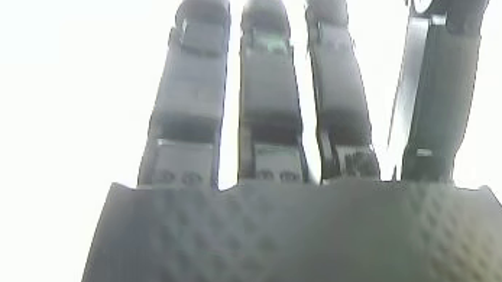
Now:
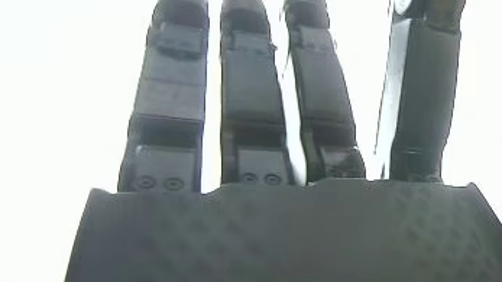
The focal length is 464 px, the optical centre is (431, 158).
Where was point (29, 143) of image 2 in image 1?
[58, 71]
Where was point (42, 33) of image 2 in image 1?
out of view
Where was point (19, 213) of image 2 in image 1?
[17, 141]
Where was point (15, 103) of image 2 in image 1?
[61, 26]
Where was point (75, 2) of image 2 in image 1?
out of view
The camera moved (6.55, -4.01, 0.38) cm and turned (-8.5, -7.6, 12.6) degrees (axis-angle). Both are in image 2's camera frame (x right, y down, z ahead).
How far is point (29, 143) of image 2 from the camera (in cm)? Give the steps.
Match in image 1: (58, 71)
Lens distortion: too large to triangulate
Estimated depth ≈ 30.8 cm
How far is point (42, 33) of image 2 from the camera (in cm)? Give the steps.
Match in image 1: out of view, so can't triangulate
Estimated depth ≈ 28.9 cm
